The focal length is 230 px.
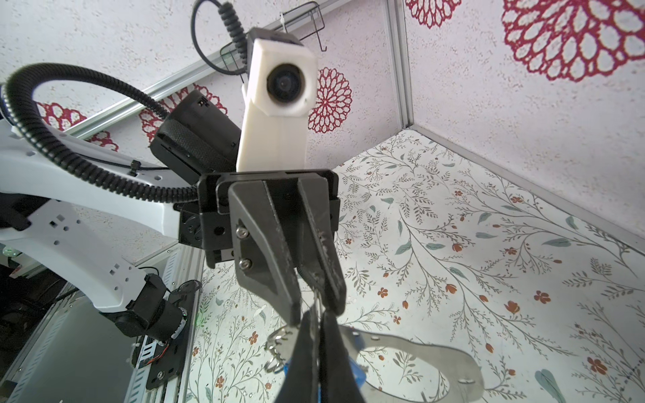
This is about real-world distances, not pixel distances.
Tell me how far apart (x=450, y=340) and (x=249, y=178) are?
343 millimetres

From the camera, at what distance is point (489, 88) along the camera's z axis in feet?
1.490

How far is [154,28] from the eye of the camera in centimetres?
47.3

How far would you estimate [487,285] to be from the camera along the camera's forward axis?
340 mm

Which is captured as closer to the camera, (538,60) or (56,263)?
(56,263)

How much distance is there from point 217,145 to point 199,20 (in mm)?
458

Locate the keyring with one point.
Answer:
(435, 351)

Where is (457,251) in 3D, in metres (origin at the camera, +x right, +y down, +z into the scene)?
(0.237, 0.091, 0.392)

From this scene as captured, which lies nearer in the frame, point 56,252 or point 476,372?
point 476,372

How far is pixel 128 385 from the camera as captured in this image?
441 mm

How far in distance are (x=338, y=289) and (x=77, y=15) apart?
68.3 centimetres

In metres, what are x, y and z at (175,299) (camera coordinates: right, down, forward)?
(-0.347, 0.232, 0.540)

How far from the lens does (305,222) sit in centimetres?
13.3

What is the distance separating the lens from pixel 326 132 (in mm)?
711

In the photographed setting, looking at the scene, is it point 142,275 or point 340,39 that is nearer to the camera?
point 142,275

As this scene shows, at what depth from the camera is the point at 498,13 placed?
0.381m

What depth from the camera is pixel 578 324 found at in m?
0.278

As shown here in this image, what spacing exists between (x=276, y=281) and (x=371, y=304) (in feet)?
1.086
